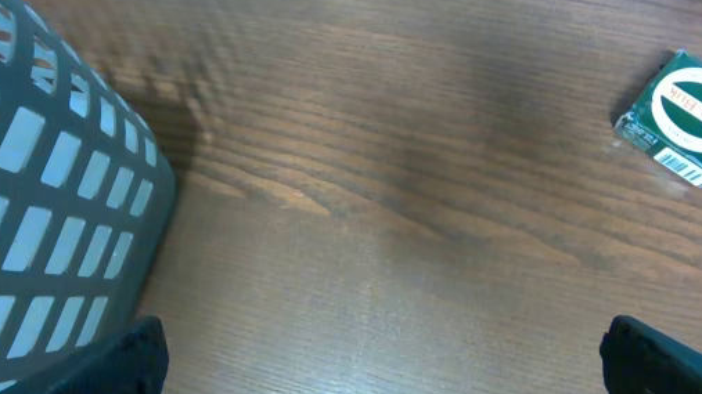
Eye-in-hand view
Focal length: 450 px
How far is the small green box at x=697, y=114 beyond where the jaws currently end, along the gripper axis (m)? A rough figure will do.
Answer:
0.19
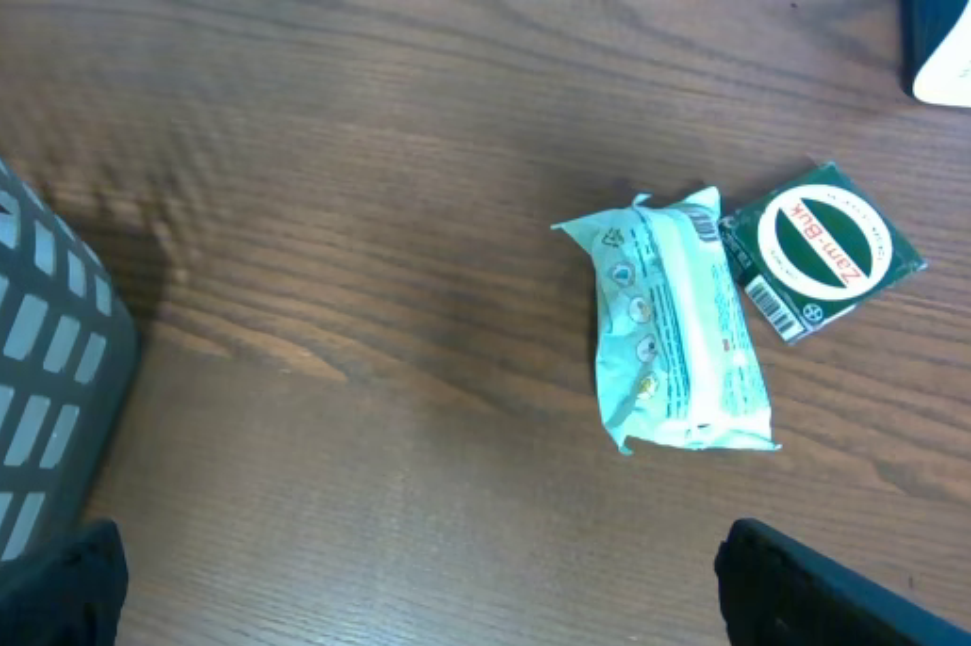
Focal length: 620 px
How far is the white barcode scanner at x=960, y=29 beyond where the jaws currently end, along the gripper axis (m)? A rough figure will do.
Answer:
0.24
